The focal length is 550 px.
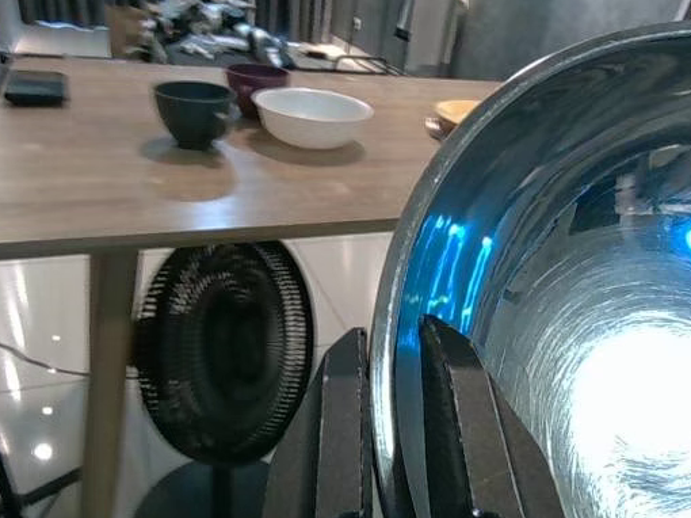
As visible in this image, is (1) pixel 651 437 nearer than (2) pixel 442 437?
No

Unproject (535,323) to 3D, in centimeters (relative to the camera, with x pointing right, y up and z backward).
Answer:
(4.3, -1.5, -12.5)

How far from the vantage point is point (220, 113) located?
0.60 m

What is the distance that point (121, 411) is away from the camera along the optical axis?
642 millimetres

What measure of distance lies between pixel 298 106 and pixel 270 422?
437 mm

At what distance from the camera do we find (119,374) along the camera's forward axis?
0.62m

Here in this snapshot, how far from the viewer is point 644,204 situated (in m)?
0.14

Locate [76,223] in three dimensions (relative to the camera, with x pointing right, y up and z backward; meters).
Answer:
(-0.218, 0.029, -0.449)

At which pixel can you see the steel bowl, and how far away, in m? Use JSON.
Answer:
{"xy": [614, 393], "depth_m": 0.123}

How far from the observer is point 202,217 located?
48.7 cm

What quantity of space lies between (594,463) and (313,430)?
7.3 centimetres

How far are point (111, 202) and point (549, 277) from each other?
0.44 metres

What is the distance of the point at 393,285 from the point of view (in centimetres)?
9.0

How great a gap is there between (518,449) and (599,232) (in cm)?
8.0

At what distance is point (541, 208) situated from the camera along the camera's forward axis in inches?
4.96

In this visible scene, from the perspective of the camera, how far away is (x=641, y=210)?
0.447 ft

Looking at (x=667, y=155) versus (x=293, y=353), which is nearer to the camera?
(x=667, y=155)

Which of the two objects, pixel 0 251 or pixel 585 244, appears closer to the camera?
pixel 585 244
